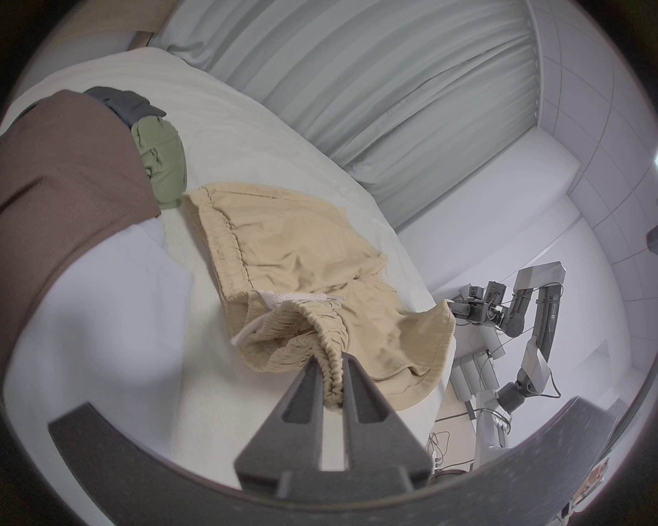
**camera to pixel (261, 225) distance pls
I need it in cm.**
19.8cm.

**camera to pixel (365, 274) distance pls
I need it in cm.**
36.0cm.

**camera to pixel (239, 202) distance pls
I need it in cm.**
21.7cm.

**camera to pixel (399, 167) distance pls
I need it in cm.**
143.0cm.

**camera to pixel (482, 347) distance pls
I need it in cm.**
185.0cm.

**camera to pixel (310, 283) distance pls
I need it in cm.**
22.5cm.

